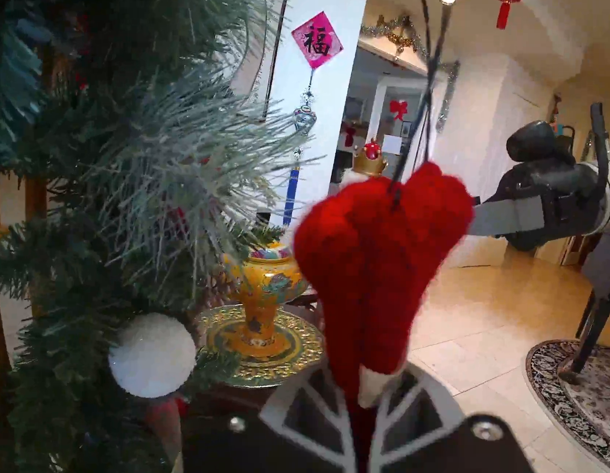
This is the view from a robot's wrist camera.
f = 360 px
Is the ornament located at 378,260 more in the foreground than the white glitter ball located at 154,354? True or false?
True
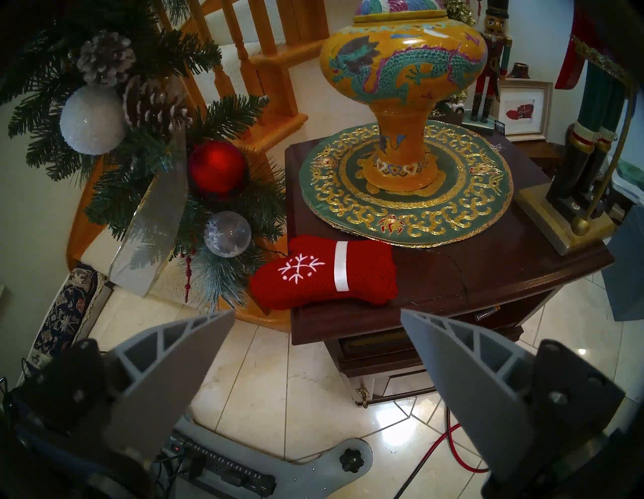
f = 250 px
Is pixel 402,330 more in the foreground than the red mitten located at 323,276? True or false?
False
